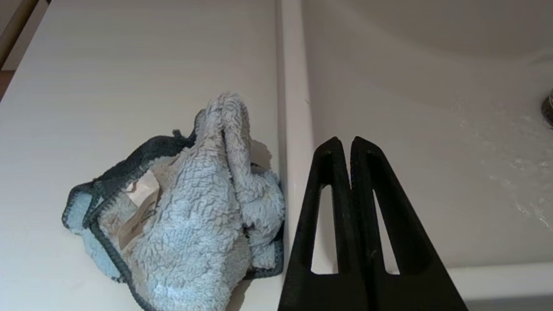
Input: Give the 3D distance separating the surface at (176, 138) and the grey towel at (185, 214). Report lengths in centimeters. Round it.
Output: 9 cm
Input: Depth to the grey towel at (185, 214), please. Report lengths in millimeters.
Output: 194 mm
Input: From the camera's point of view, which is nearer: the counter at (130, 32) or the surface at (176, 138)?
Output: The surface at (176, 138)
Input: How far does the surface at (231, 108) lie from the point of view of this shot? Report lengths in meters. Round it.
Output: 0.22 m
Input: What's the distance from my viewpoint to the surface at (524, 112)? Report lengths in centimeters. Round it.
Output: 38 cm
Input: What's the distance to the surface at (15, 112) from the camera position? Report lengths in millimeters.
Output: 347 mm
